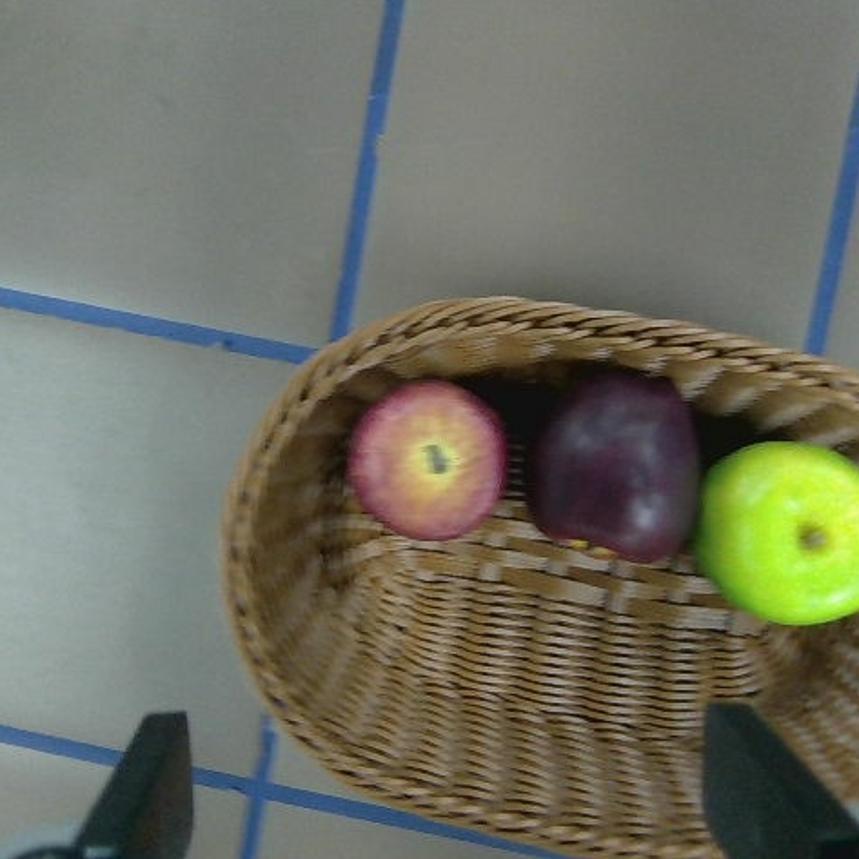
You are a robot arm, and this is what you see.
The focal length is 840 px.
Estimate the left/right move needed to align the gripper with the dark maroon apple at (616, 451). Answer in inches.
3.4 inches right
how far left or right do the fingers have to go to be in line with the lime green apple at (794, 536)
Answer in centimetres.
15.9 centimetres right
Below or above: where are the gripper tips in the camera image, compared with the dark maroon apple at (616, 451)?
Below
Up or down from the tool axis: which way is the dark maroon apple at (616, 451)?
Up
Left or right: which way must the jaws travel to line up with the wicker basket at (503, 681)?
Right
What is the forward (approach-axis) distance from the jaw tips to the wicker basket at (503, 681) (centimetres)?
26.1 centimetres
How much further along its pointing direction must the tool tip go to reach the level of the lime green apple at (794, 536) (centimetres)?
19.3 centimetres
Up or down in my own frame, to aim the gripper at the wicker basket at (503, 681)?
Down
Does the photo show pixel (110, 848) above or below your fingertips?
Below
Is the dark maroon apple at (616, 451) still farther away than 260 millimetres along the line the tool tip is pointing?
No
